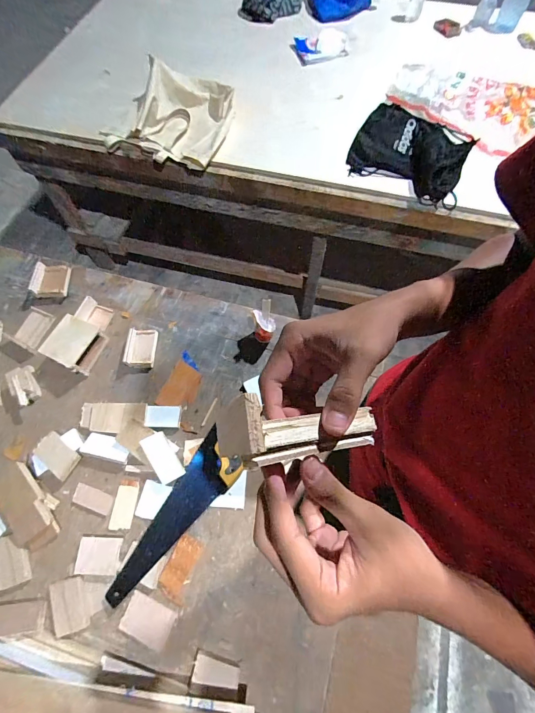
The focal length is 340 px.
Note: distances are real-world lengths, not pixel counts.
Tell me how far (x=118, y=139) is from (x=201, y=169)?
30.6 cm

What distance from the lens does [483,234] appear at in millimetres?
985

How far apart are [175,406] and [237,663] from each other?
0.452 meters

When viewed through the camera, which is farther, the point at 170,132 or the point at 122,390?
the point at 170,132

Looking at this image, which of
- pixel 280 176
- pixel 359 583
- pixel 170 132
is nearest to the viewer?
pixel 359 583

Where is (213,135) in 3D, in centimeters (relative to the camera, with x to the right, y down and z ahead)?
(-16.5, -68.0, 104.4)

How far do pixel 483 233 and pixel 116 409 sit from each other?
1084mm

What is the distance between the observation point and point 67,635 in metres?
0.570

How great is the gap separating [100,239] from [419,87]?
1386mm

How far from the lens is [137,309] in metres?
0.818

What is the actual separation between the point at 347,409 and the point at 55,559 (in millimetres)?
672

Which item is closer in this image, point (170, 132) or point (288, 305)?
point (170, 132)

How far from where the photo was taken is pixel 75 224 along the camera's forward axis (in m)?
1.630

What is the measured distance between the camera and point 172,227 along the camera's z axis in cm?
156.1

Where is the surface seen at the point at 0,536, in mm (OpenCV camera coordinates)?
(-498, 336, 632)

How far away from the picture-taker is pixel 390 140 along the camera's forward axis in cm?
100.5

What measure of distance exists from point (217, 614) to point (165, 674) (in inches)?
4.49

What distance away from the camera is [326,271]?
5.013 feet

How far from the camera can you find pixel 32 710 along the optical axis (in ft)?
1.589

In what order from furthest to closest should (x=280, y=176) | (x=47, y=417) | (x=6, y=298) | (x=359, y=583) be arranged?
(x=280, y=176), (x=6, y=298), (x=47, y=417), (x=359, y=583)

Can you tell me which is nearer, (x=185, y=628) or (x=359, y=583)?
(x=359, y=583)

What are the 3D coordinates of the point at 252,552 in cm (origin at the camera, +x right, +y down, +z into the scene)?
(-2.8, 36.1, 62.4)

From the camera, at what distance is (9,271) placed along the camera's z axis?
0.864 m
